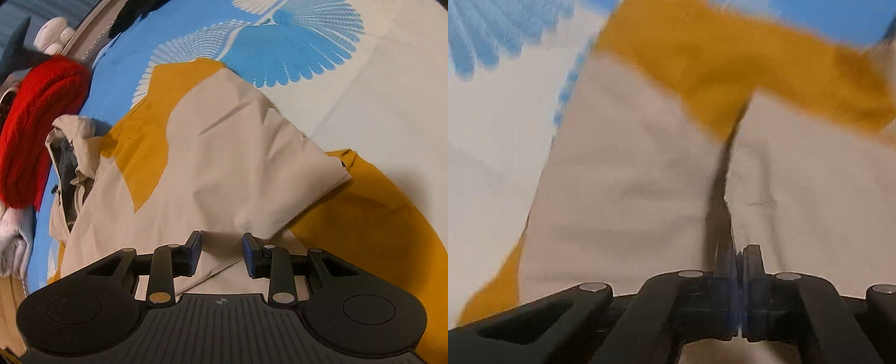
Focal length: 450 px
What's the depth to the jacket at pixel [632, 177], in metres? 0.206
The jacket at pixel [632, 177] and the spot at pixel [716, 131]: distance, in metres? 0.051
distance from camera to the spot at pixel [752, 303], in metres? 0.101
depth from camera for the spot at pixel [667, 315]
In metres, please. 0.088
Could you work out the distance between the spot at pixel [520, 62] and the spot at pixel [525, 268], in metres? 0.130
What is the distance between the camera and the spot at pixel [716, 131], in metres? 0.227
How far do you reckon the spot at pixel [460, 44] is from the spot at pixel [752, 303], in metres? 0.234
